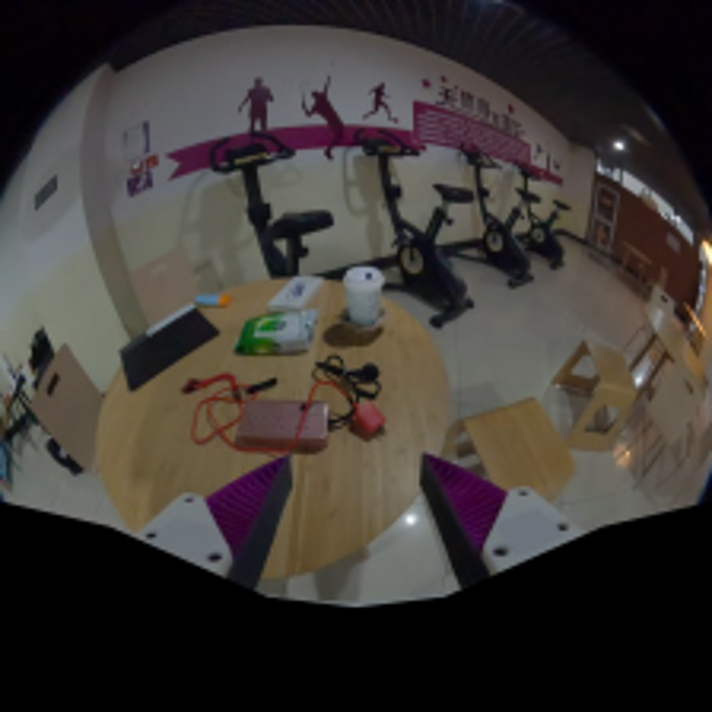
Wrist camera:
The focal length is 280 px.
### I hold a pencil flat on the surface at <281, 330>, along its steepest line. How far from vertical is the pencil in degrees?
86

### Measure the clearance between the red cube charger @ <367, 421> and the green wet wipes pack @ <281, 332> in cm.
19.0

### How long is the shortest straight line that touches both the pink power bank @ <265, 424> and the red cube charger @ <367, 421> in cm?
4.5

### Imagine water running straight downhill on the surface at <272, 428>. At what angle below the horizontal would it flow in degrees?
3

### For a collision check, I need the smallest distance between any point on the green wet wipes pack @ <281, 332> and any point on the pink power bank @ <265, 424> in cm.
17.6

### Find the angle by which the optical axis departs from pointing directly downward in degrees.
48

